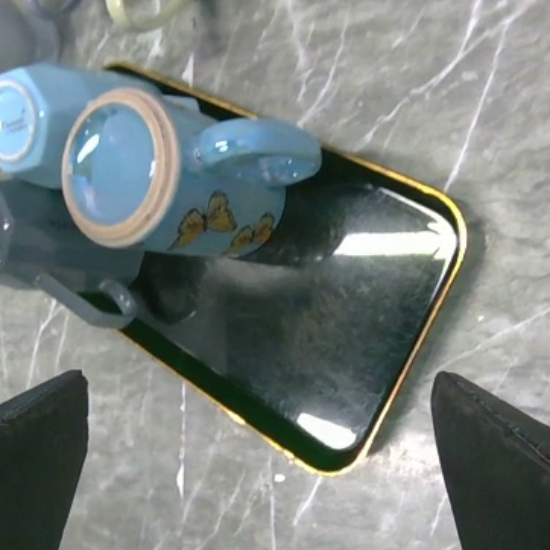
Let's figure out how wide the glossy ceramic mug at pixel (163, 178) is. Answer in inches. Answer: 3 in
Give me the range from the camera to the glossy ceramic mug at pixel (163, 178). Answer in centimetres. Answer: 30 cm
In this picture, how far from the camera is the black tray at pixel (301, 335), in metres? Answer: 0.39 m
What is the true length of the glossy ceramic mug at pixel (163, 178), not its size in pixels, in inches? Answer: 5 in
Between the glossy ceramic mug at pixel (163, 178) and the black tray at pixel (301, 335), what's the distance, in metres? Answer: 0.14 m
